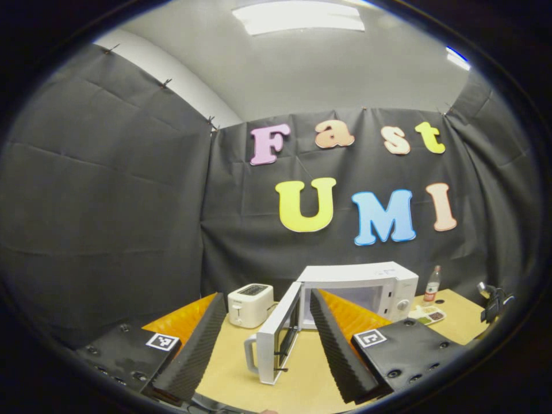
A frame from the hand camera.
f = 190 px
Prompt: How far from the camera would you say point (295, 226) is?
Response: About 98.9 centimeters.

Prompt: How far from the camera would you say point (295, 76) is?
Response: About 188.6 centimeters.

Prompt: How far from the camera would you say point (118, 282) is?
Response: About 53.4 centimeters.

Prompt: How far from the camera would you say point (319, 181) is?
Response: About 103.2 centimeters.

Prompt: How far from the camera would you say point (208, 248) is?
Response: About 108.9 centimeters.

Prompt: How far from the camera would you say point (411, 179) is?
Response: About 88.5 centimeters.

